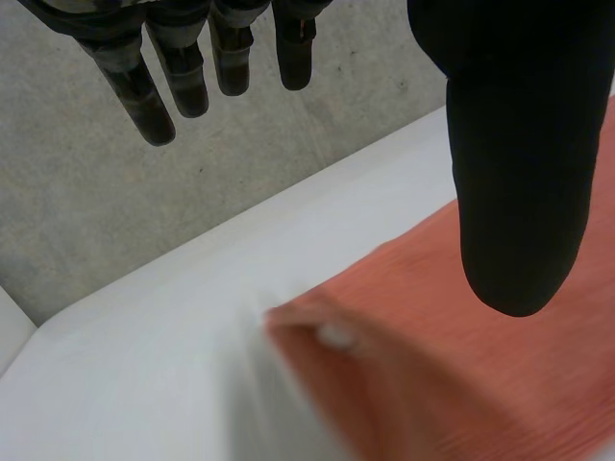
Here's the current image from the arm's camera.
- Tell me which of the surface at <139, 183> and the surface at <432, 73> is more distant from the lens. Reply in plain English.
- The surface at <432, 73> is further away.
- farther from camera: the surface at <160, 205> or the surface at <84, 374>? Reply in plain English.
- My answer is the surface at <160, 205>.
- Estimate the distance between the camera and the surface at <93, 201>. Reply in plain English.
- Estimated at 609 millimeters.
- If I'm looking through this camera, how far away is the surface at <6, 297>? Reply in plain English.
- 580 millimeters or so.
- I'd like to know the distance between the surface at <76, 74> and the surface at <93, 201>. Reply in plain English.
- ~193 millimeters
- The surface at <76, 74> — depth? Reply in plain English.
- Approximately 561 millimeters.
